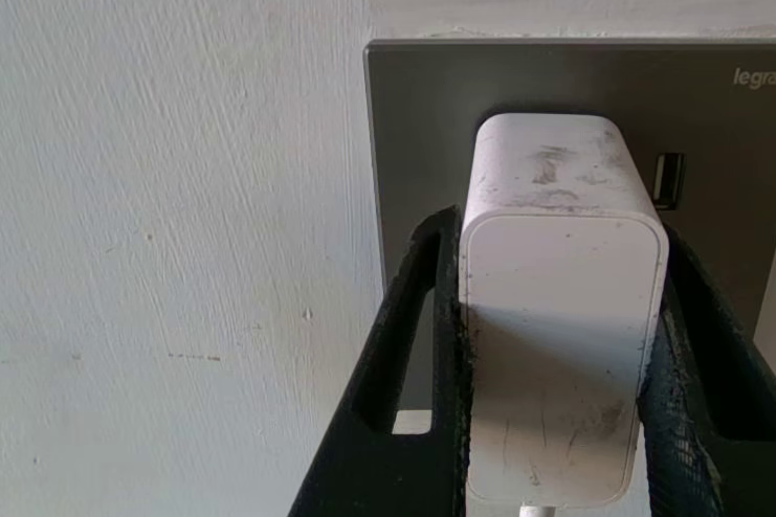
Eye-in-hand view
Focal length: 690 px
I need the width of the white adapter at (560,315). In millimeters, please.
28 millimeters
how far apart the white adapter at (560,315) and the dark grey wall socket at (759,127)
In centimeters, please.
6.8 centimeters
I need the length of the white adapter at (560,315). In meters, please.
0.071 meters
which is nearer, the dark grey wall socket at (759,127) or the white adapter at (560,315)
The white adapter
